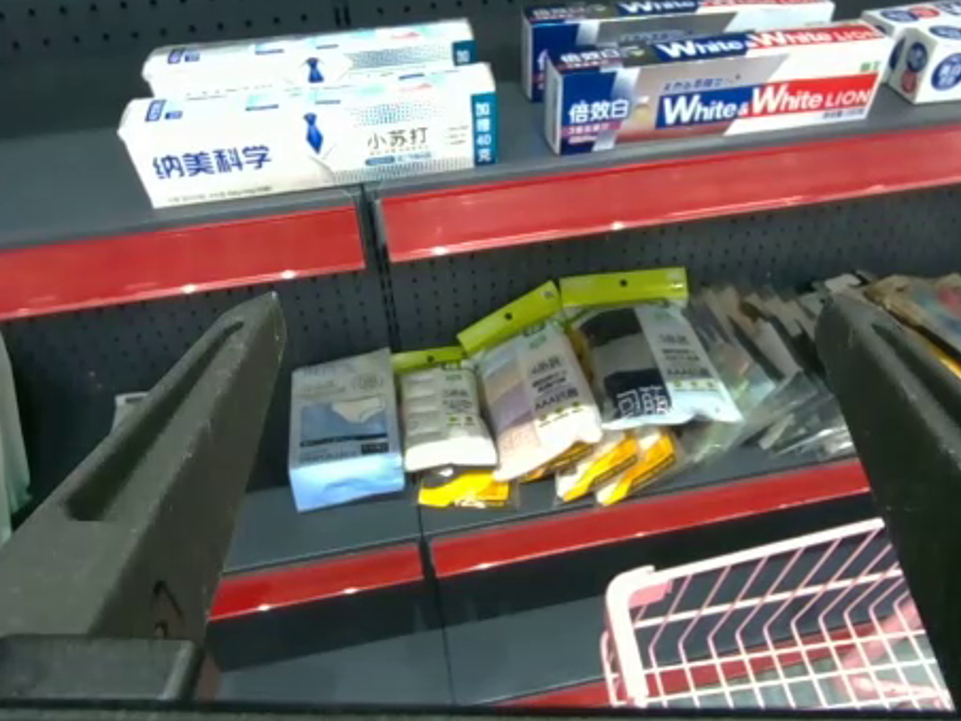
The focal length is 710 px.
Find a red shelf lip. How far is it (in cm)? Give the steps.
Position in the image: (449, 222)
Opposite edges: (778, 147), (786, 208)
Size in the image = √((786 - 778)² + (208 - 147)²) = 62 px
True size ≈ 4.0 cm
Depth = focal length · true size / size in the image = 710 · 4.0 / 62 = 45.8 cm
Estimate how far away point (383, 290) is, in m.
0.82
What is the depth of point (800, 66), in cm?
44.1
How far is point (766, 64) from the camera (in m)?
0.44
